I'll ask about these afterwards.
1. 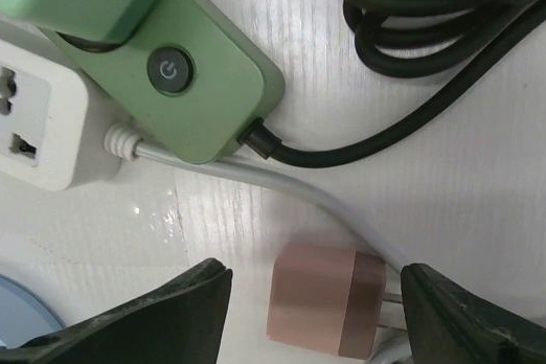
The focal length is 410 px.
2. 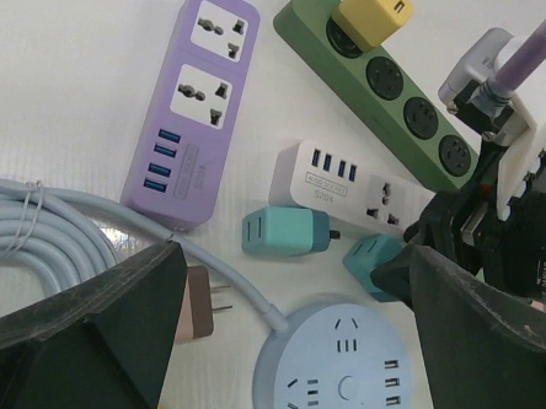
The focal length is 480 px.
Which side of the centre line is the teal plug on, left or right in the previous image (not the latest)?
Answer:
left
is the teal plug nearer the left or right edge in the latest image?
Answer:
right
